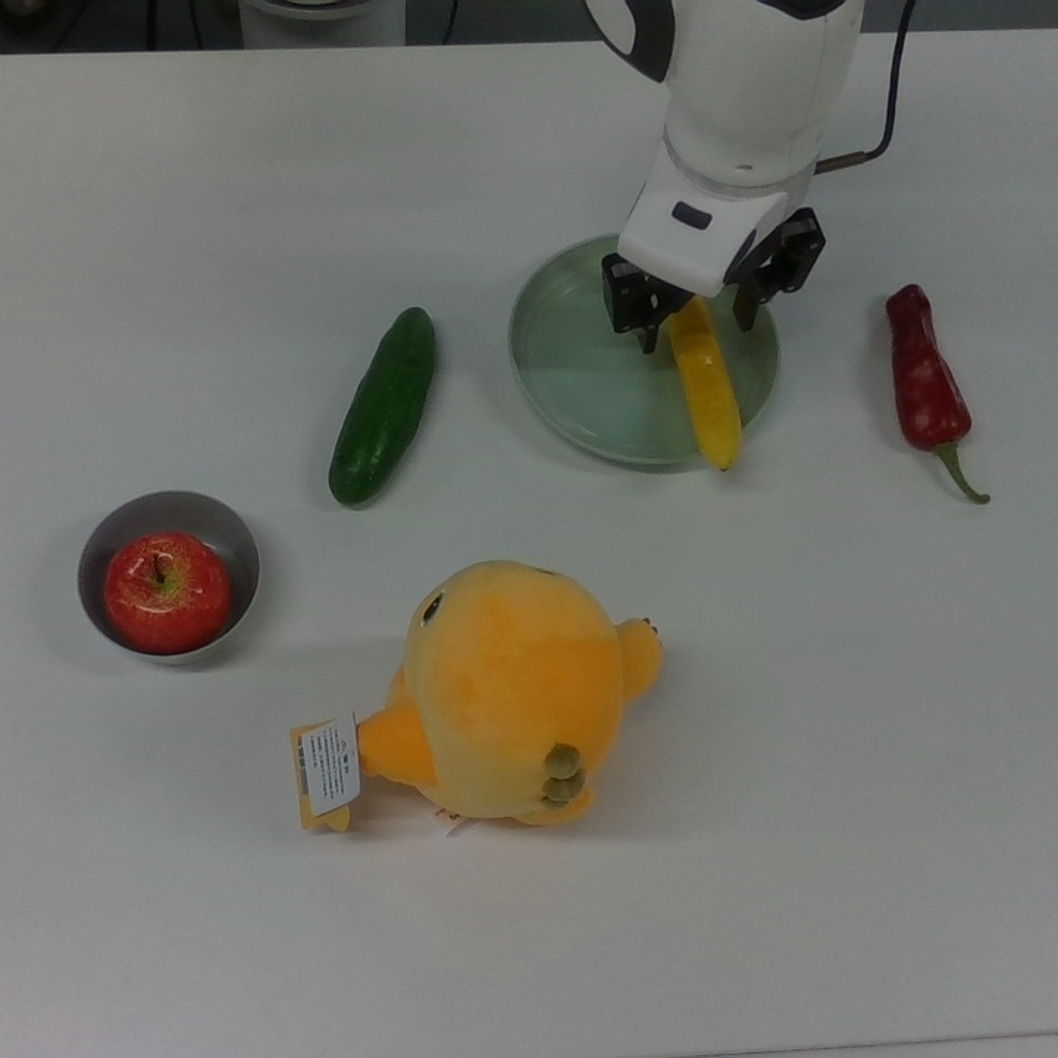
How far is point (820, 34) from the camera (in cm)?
61.8
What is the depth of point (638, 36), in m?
0.69
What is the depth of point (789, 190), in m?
0.73
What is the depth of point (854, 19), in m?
0.63
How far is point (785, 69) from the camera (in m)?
0.63
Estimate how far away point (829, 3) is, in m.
0.61
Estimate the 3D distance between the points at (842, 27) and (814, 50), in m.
0.02
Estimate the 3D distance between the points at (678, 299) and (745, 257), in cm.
7.2
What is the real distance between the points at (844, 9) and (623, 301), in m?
0.27
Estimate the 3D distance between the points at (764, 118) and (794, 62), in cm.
3.7
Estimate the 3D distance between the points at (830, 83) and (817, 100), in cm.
1.0
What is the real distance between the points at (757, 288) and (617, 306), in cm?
9.6
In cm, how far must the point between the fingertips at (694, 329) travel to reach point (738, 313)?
3.2
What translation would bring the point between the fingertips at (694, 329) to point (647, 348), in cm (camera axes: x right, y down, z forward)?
-3.6, 1.5, -1.1
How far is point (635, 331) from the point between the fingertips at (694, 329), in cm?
5.1
